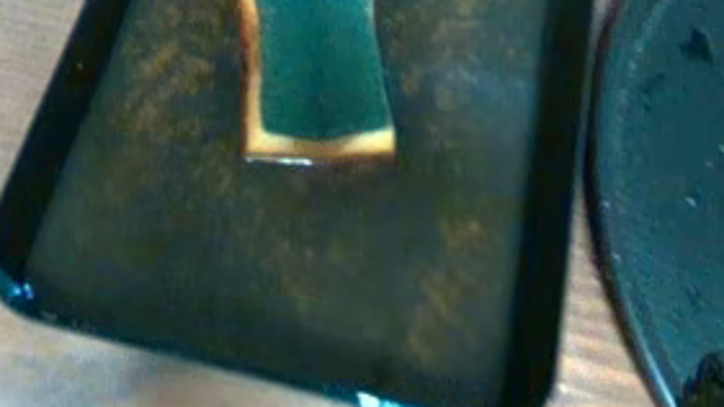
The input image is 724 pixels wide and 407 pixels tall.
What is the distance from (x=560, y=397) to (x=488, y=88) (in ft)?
0.405

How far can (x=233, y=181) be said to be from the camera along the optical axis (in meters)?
0.315

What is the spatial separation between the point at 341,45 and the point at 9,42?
13.1 cm

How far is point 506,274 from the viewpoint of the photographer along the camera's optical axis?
0.325 metres

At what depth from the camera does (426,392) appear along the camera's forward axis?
30.6cm

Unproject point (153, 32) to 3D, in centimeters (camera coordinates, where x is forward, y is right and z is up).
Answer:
(32.7, -8.4, 6.9)

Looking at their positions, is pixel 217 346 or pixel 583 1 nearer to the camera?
pixel 217 346

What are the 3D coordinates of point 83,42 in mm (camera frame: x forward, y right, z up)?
(290, -99, 57)

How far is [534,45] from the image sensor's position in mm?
360

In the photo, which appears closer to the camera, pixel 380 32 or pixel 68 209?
pixel 68 209

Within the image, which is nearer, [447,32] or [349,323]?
[349,323]

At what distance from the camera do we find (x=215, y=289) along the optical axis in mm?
302

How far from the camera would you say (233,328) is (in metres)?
0.299

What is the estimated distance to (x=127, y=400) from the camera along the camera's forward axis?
0.289m

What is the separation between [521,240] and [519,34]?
3.65 inches

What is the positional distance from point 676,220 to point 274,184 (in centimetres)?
16.4

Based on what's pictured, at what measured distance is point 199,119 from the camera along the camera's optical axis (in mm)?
320

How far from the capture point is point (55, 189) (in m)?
0.299

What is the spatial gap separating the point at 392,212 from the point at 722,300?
0.443 ft

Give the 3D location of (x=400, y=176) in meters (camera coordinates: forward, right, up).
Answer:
(0.329, 0.015, 0.011)

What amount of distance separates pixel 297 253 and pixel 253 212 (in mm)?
22
